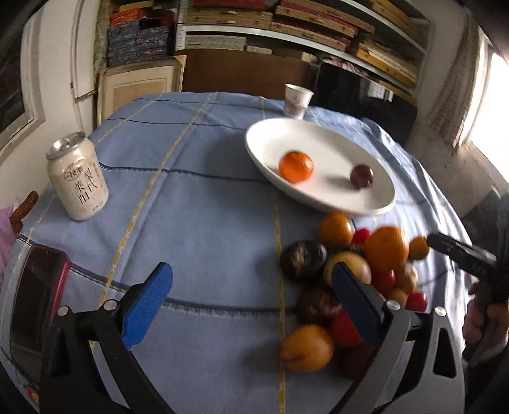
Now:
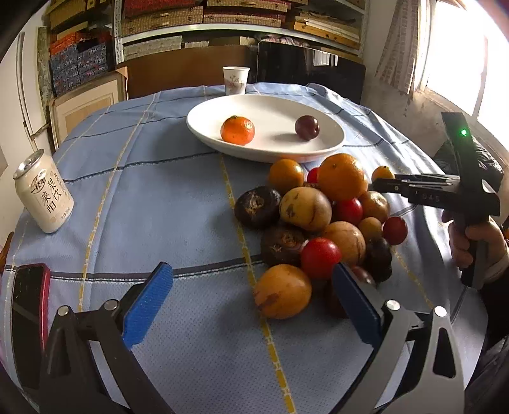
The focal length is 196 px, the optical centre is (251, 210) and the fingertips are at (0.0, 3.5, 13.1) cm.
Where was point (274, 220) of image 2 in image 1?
[316, 278]
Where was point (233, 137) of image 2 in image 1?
[291, 174]
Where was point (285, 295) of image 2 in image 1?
[311, 356]
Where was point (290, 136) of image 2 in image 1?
[344, 181]
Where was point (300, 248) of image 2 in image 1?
[334, 314]
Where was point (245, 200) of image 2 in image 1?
[293, 251]
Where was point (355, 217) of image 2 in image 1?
[387, 287]
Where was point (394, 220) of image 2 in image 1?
[418, 296]
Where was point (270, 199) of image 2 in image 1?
[317, 257]
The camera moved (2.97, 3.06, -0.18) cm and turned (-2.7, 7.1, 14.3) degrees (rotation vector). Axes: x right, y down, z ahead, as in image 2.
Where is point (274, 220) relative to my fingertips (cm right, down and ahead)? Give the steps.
Same point in image 1: (316, 278)
Lens distortion: too large to triangulate
Depth ≈ 17.4 cm
Right of the camera = (x - centre x) * depth / focal length = (274 - 251) * 17.4 / 196 = 2.0 cm
Down from the camera = (y - centre y) * depth / focal length = (220 - 210) * 17.4 / 196 = 0.9 cm
From the fingertips = (right, down, depth) - fingertips = (2.0, 0.9, 17.4) - (0.0, 3.5, 13.1) = (2.0, -2.6, 4.3) cm
Would the fingertips close on that exact spot? no
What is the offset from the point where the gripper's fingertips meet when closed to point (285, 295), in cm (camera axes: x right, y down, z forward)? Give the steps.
Same point in image 1: (311, 356)
Lens distortion: too large to triangulate
Depth ≈ 11.5 cm
Right of the camera ≈ 2.2 cm
Down from the camera ≈ 5.4 cm
From the fingertips = (right, down, depth) - fingertips = (2.2, 5.4, 11.5) - (0.0, 3.5, 13.1) = (2.2, 1.9, -1.6) cm
Would the fingertips close on that exact spot? maybe
